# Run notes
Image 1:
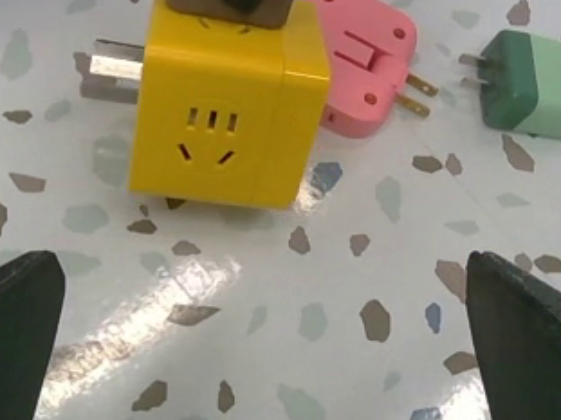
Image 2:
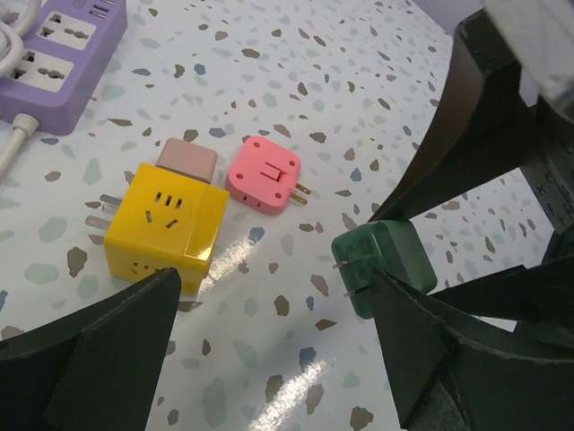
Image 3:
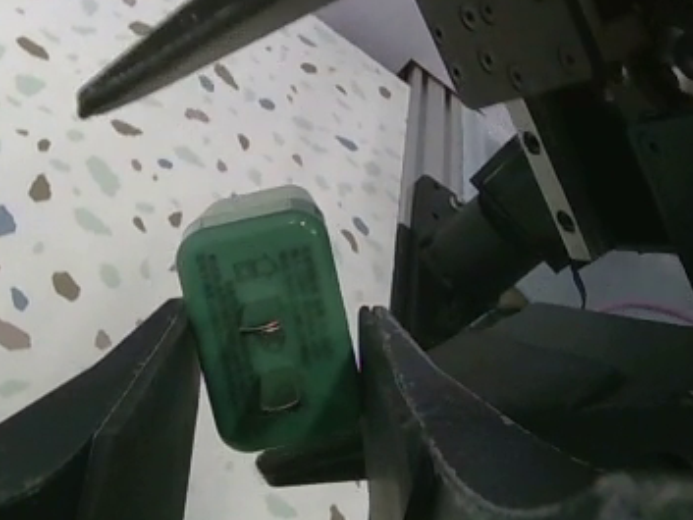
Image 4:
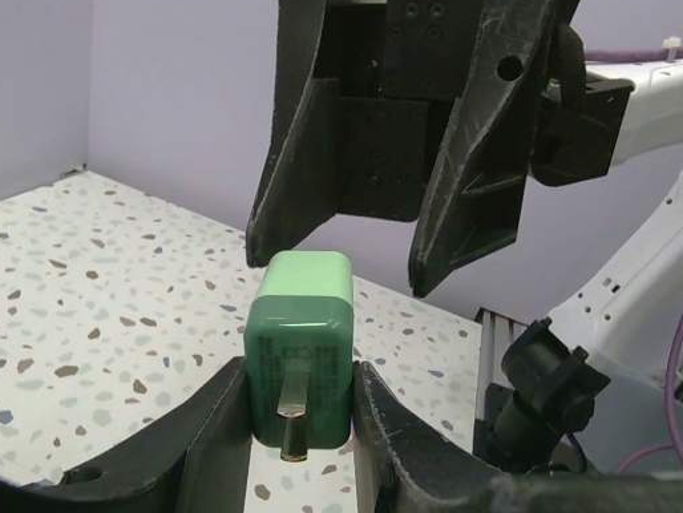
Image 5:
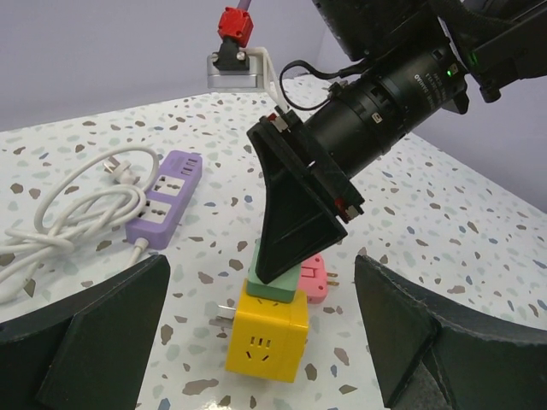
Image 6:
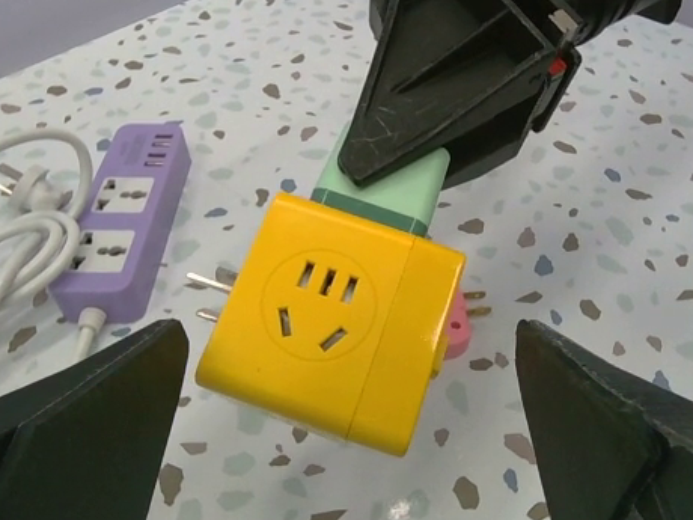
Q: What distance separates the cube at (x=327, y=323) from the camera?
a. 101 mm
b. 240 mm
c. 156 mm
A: c
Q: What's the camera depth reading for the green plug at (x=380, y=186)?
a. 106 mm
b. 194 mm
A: b
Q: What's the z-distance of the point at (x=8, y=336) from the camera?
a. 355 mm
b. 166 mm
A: a
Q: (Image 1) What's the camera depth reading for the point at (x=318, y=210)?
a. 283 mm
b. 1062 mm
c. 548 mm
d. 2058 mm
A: a
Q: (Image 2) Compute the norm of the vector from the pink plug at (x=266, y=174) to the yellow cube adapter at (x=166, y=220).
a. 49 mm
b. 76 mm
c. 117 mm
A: c
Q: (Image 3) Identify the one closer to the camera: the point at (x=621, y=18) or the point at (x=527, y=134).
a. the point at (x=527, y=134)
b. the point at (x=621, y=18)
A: b
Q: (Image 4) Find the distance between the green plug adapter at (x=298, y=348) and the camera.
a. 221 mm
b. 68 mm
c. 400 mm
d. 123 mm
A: d
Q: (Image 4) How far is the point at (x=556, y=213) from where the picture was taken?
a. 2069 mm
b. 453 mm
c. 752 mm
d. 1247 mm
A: c
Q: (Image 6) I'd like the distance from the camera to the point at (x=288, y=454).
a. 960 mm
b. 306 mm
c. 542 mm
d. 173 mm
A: b
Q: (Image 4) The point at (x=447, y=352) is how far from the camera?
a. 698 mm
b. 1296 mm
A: a
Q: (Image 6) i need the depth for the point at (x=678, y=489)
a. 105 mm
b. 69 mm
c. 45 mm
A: b
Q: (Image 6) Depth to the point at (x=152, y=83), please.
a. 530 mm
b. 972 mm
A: a
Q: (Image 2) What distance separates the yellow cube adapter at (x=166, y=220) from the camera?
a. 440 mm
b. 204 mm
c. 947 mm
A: b
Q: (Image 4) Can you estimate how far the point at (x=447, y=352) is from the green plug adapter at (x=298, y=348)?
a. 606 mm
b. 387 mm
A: a
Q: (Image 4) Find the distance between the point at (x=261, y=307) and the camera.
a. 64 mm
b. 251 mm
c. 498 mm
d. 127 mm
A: d
